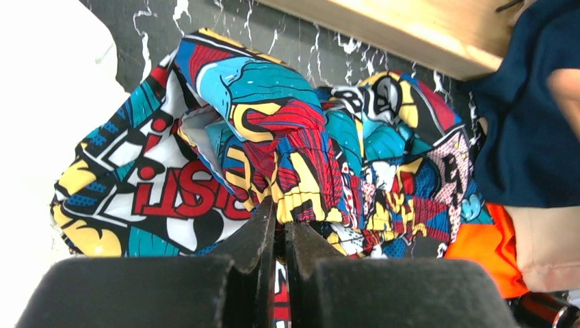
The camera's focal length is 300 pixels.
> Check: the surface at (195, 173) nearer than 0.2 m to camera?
No
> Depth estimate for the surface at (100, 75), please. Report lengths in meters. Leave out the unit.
0.252
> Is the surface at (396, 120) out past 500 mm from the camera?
No
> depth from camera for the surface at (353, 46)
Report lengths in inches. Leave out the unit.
13.8
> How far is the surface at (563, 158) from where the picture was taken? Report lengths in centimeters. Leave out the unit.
35.4
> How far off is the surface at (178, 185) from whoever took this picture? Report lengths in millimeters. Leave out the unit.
265
